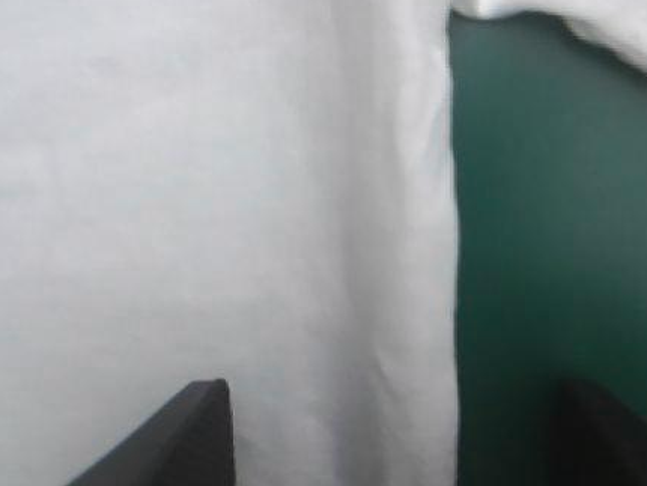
How far forward along the tool axis does the T-shirt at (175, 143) sit relative to the gripper's fingertips? Roughly is fine. Use a full sentence.
Answer:
The forward distance from the fingertips along the tool axis to the T-shirt is 16mm.
What is the up/down distance the TCP must travel in the tool frame to align with the T-shirt? Roughly is fine. Use a full sentence.
Answer:
According to the wrist camera, the T-shirt sits relative to the claw's center line at 44mm up.
lateral delta fingertips to the T-shirt
Roughly is fine. Use a full sentence.
Answer:
Taken left-right from the claw, the T-shirt is located 35mm left.
